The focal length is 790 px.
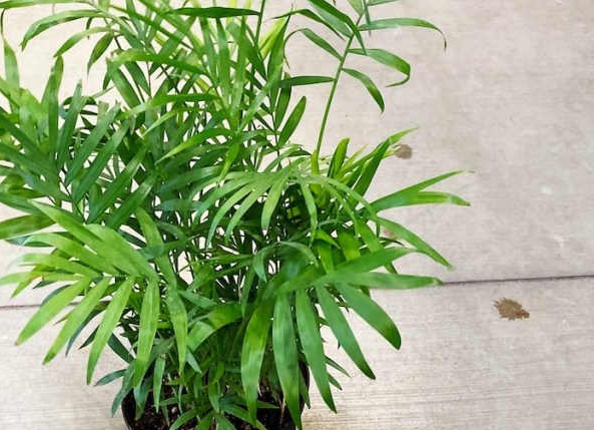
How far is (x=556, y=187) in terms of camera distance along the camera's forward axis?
5.47ft

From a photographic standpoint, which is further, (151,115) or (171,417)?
(171,417)

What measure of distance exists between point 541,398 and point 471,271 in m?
0.27

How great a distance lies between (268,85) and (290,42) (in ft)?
4.09

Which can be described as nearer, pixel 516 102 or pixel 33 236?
pixel 33 236

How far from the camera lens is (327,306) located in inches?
26.2

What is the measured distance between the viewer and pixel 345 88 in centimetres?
186

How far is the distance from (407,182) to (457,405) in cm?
50

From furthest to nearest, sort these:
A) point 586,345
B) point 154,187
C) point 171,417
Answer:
point 586,345, point 171,417, point 154,187

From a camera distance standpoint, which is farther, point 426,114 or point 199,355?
point 426,114

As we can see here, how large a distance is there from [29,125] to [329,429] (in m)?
0.79

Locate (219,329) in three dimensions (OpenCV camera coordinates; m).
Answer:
(-0.08, 0.12, 0.85)

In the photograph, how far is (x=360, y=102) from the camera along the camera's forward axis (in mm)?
1817

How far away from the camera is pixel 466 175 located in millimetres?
1671

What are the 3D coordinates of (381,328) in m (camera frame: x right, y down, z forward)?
(0.06, 0.09, 0.60)

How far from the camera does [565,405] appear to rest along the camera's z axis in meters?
1.34

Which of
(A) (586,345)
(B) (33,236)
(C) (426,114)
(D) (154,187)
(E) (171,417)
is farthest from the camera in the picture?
(C) (426,114)

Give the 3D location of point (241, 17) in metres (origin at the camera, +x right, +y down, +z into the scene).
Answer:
(-0.05, -0.18, 0.73)

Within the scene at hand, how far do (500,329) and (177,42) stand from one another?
90 cm

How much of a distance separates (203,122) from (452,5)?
136 cm

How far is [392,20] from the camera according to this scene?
0.83 meters

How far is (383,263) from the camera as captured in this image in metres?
0.64

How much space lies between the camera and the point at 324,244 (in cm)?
75
